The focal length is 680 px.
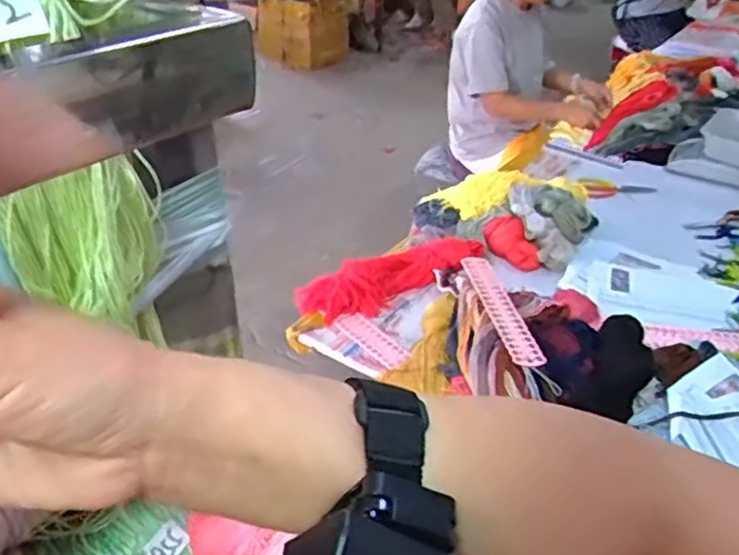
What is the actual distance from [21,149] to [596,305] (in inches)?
42.07

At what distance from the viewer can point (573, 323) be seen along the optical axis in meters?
1.18

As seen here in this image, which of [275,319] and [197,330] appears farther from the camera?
[275,319]

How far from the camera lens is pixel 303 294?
1.39m

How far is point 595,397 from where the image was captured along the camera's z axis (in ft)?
3.58

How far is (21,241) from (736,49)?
211.9 centimetres

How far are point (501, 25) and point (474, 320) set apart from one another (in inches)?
39.19

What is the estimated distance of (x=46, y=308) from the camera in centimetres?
21.0

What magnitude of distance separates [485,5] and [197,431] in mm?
1788

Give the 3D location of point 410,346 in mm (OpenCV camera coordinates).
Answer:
(74, 124, 1220)

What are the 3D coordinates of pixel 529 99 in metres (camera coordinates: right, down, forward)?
(0.468, -0.522, 1.985)

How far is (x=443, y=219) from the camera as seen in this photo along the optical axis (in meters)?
1.56

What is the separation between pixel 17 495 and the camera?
216 millimetres

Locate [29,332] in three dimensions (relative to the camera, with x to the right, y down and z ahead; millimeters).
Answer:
(-99, 16, 201)

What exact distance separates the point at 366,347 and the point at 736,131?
1.19 meters

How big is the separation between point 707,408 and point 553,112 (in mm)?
1165

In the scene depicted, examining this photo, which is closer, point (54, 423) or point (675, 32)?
point (54, 423)

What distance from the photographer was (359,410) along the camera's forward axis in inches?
9.65

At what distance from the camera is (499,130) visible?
78.35 inches

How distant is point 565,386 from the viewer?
3.508ft

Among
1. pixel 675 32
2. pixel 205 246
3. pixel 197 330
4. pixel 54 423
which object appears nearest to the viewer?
pixel 54 423

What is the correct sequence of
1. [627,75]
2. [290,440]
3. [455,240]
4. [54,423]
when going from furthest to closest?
[627,75], [455,240], [290,440], [54,423]
